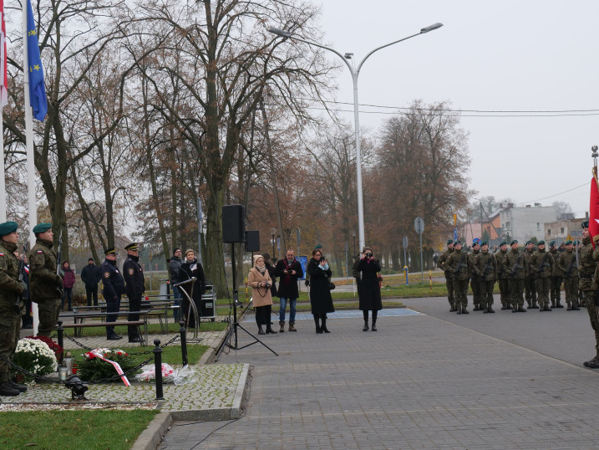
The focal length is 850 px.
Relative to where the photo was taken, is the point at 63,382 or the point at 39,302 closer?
the point at 63,382

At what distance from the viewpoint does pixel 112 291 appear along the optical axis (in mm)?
19902

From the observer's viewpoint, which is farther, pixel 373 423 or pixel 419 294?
pixel 419 294

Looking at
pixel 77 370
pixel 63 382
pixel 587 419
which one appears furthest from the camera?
pixel 77 370

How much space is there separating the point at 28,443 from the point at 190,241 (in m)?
47.5

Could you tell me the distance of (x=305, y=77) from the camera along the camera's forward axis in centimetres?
3163

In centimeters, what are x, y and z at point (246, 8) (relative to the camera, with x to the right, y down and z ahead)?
(-202, -833, 3289)

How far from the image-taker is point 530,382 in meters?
11.1

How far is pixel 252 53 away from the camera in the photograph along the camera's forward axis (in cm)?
3165

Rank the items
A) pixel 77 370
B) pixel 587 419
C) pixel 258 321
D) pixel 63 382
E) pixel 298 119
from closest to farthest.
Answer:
pixel 587 419 → pixel 63 382 → pixel 77 370 → pixel 258 321 → pixel 298 119

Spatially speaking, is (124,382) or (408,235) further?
(408,235)

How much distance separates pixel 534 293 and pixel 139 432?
1964cm

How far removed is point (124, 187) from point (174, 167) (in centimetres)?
635

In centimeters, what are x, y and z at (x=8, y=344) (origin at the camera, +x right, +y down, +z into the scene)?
(-372, 153, 1111)

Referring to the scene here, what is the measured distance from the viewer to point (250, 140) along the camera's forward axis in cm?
3312

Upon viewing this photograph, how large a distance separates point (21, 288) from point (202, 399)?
2786 mm

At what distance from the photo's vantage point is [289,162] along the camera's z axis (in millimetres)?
32957

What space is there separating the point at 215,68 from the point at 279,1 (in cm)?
385

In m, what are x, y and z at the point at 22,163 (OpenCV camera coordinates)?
(-10.91, -2.42, 34.08)

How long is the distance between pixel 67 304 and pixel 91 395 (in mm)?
23384

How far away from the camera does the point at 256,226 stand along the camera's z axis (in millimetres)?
54264

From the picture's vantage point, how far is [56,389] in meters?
11.3

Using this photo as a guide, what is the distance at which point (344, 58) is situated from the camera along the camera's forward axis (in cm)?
3114
